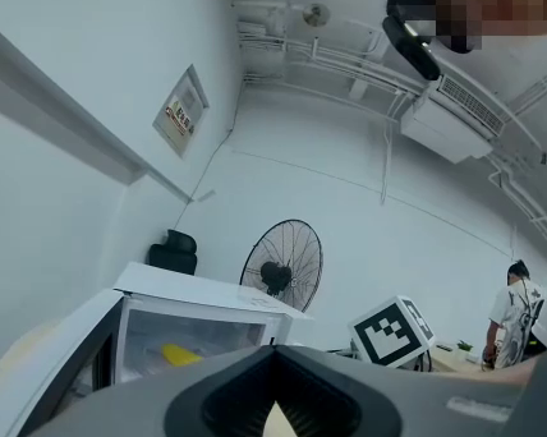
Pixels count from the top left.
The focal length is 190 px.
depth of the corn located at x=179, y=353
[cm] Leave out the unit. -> 35
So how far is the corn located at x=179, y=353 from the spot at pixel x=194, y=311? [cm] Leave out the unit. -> 18
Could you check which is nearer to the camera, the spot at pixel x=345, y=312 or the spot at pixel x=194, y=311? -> spot at pixel x=194, y=311
